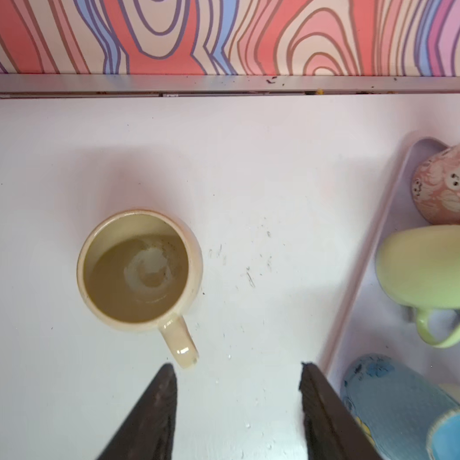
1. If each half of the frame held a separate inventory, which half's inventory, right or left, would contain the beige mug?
left
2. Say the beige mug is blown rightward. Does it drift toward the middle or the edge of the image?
the middle
